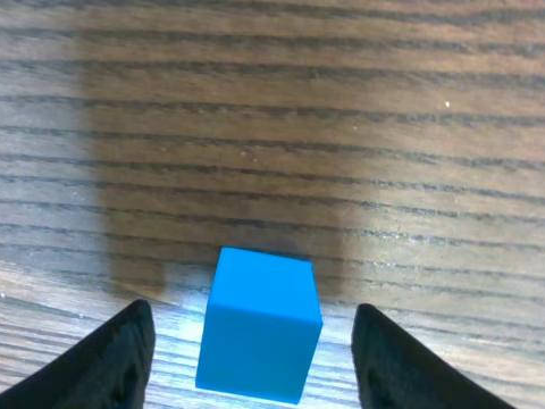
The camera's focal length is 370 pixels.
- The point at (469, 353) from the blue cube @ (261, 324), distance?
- Around 7.6 cm.
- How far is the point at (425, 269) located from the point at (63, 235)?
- Around 10.4 cm.
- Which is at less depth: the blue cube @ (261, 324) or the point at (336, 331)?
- The blue cube @ (261, 324).
